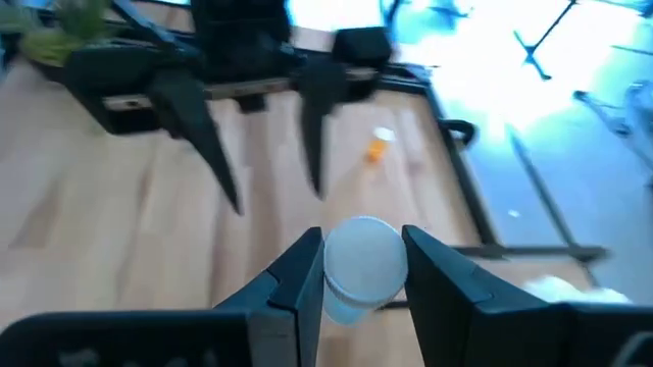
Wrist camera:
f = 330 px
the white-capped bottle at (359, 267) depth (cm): 9.5
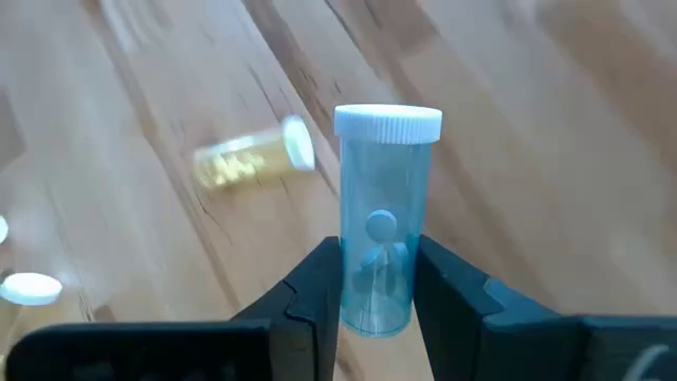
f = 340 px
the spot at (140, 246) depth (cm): 20.7
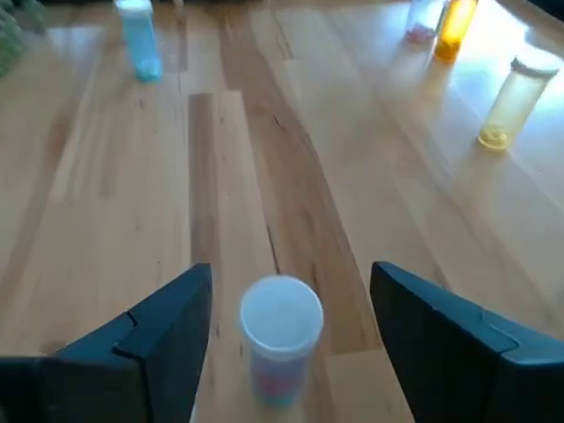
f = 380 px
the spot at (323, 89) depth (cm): 32.3
